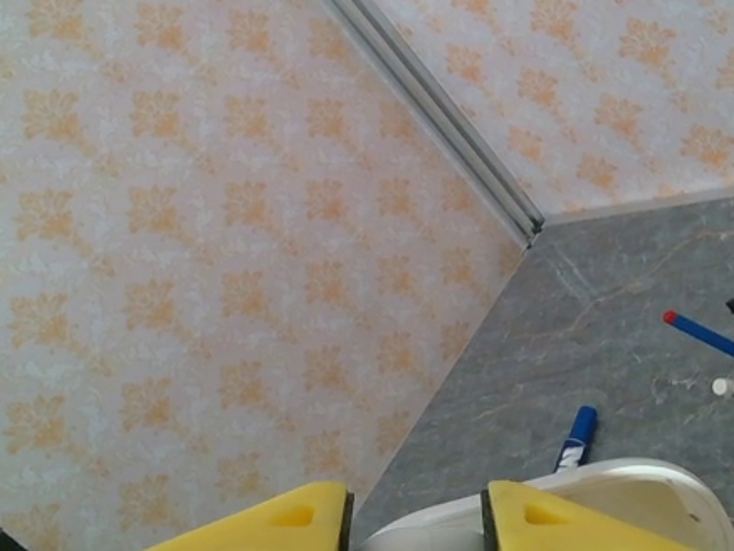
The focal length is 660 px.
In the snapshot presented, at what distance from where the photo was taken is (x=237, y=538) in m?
0.075

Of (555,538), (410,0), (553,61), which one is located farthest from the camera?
(410,0)

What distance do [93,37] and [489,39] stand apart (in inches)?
15.73

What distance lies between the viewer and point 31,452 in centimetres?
60.5

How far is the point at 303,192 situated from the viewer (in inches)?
29.30

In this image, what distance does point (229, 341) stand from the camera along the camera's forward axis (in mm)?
695

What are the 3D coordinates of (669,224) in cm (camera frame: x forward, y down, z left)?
(63.9, -5.2, -30.5)

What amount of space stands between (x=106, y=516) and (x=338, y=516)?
63.1cm

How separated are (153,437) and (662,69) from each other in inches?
23.61

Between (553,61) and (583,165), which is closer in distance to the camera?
(553,61)

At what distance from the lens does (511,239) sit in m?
0.888

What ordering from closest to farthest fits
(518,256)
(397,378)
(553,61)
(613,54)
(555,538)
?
(555,538), (613,54), (553,61), (397,378), (518,256)

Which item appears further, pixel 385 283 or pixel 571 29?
pixel 385 283

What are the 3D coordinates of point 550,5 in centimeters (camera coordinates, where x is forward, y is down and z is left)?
(61.9, -26.1, -17.7)

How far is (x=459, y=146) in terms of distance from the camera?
2.728 feet

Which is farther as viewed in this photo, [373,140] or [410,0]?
[373,140]

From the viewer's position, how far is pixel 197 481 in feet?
2.207

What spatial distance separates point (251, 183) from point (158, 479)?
312mm

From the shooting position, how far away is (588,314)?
0.628 meters

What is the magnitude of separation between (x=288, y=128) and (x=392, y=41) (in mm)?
170

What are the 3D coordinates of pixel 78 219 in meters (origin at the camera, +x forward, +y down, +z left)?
(0.633, -0.053, 0.268)

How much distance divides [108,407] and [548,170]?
0.556m

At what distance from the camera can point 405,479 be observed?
2.140 feet
